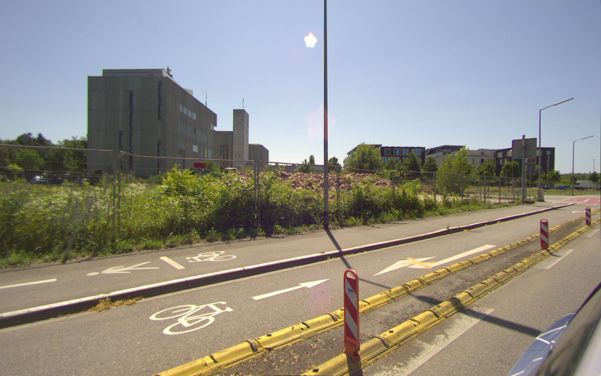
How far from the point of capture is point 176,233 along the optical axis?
287 inches

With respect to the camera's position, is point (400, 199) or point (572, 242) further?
point (400, 199)

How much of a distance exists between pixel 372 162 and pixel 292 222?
50686 mm

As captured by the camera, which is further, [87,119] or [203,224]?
[87,119]

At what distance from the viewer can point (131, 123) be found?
68.6 m

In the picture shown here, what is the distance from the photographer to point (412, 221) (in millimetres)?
11735

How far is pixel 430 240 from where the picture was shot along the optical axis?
28.9 ft

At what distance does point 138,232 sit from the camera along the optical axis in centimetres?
695

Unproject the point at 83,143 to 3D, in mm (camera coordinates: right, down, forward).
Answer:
(-54349, -10120, 79379)

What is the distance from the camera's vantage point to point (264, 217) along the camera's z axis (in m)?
8.94

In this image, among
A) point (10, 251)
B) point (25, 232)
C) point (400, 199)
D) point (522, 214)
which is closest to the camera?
point (10, 251)

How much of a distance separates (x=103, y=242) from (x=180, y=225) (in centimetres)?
162

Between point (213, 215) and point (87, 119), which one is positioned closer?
point (213, 215)

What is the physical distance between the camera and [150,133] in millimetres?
68530

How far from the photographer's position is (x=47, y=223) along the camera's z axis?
19.8ft

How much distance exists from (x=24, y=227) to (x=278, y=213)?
226 inches

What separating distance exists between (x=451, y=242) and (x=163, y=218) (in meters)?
7.56

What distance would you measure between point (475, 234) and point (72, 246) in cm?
1084

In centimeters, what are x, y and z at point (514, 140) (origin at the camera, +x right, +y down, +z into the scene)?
(1722, -336, 2456)

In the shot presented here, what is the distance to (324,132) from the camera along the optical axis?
9764 millimetres

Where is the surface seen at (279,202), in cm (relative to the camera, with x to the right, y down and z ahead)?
(-51, 52, 948)

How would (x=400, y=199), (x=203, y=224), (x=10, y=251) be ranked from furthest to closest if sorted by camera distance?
1. (x=400, y=199)
2. (x=203, y=224)
3. (x=10, y=251)

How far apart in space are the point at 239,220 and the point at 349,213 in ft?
15.0
